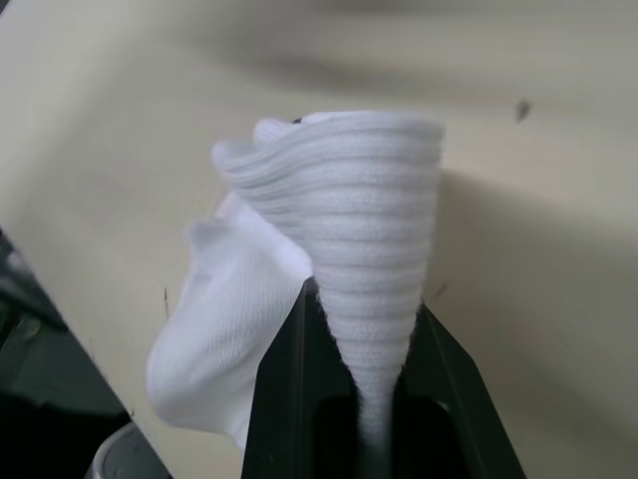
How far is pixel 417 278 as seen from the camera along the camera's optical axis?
63 mm

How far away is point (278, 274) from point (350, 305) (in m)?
0.041

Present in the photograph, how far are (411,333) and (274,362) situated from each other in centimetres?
2.3

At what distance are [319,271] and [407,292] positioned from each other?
0.015 meters

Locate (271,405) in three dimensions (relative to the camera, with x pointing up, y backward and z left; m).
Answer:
(-0.024, -0.056, 0.007)

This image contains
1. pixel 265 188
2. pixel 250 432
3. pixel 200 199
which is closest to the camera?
pixel 250 432

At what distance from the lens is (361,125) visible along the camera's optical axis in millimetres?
60

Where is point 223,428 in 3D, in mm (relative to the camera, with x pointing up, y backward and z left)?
(-48, -97, 23)

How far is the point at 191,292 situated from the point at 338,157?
0.237 feet

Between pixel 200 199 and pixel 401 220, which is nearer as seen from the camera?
pixel 401 220

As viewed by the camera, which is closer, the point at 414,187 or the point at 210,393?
the point at 414,187

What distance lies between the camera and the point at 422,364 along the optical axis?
0.061 metres

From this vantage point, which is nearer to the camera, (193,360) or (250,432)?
(250,432)

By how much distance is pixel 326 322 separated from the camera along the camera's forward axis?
65 millimetres

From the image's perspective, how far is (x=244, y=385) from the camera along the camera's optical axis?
0.094 meters

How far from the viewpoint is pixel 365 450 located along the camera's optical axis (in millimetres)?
61

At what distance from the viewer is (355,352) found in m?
0.061

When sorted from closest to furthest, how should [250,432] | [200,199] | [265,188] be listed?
[250,432]
[265,188]
[200,199]

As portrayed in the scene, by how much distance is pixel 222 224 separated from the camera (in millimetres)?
131

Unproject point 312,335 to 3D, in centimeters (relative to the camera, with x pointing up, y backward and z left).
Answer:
(-1.6, -6.3, 0.1)

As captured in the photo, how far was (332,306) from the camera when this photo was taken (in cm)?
6.4

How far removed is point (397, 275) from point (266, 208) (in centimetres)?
4.7
